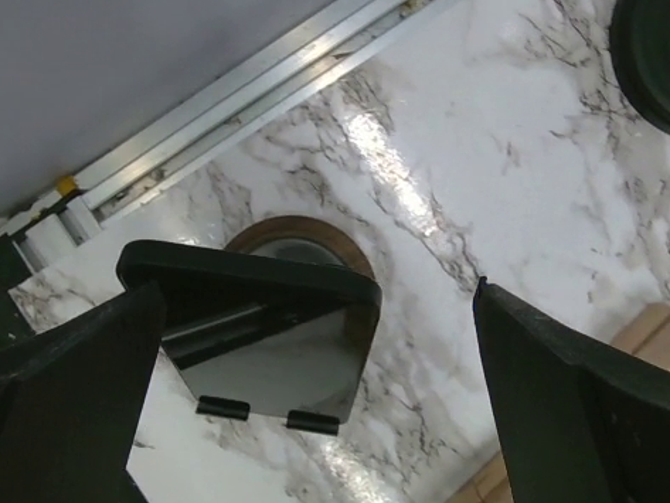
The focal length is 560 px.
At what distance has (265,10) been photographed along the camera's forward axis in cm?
27.8

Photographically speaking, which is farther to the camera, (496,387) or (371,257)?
(371,257)

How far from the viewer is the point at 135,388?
13.2 cm

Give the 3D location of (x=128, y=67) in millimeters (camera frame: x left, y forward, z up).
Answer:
(96, 254, 86)

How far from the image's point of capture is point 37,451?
90mm

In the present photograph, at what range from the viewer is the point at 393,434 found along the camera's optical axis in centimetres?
31.4

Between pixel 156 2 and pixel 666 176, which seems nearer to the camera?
pixel 156 2

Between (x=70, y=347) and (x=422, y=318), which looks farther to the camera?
(x=422, y=318)

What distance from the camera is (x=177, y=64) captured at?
279 millimetres

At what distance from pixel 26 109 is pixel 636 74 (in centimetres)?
29.8

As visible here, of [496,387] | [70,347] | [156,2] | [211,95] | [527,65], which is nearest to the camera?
[70,347]

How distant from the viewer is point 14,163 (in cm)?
28.0

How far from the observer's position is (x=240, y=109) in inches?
12.71

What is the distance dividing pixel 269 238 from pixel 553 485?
218 mm

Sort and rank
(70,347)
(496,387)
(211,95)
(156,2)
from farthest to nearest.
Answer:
(211,95) → (156,2) → (496,387) → (70,347)

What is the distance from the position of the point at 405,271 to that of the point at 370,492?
12.7cm

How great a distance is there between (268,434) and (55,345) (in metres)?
0.231

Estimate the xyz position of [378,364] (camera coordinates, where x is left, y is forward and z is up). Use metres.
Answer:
(-0.024, 0.311, -0.063)

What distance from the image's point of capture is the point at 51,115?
0.835ft

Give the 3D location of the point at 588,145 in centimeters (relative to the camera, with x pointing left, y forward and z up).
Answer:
(-13.9, 29.9, 5.8)

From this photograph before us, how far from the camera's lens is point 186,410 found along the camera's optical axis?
316mm

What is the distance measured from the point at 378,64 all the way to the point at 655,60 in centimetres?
14.4

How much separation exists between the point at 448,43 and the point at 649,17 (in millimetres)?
103
